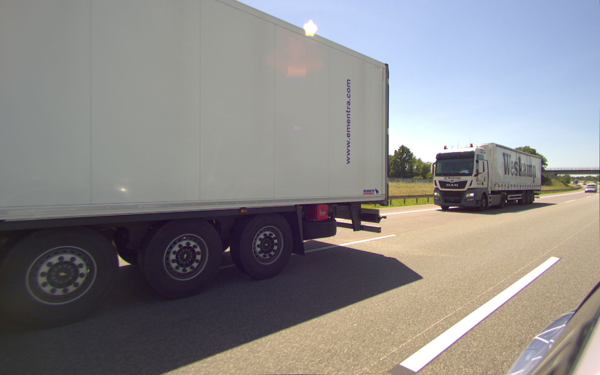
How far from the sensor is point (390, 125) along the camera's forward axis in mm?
6815

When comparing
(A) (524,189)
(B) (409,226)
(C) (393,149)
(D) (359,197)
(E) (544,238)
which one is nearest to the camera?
(D) (359,197)

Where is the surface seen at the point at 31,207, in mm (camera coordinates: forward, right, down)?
(2995, -2559, 222)

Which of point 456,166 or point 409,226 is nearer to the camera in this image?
point 409,226

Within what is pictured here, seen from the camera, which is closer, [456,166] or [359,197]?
[359,197]

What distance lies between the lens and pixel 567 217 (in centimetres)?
1419

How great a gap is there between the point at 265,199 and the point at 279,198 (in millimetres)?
223

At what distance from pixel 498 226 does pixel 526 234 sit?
1.87 metres

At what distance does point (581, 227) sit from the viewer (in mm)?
10865

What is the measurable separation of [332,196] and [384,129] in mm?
2101

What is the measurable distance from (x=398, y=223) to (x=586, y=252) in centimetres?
560

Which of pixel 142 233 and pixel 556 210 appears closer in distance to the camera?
pixel 142 233

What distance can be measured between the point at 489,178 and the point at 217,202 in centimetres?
1903

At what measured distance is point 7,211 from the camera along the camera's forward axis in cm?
289

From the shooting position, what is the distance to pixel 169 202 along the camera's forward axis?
13.3 feet

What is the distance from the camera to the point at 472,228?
1032 cm

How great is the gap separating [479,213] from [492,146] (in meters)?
5.72

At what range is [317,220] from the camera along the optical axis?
5839 millimetres

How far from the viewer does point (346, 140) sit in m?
5.97

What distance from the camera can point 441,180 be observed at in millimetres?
18889

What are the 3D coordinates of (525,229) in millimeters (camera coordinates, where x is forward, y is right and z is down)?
(10288, 7606, 1454)

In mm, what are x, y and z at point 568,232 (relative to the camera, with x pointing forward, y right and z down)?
(9651, 8472, 1446)

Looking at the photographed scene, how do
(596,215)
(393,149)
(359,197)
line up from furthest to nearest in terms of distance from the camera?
(596,215) > (393,149) > (359,197)
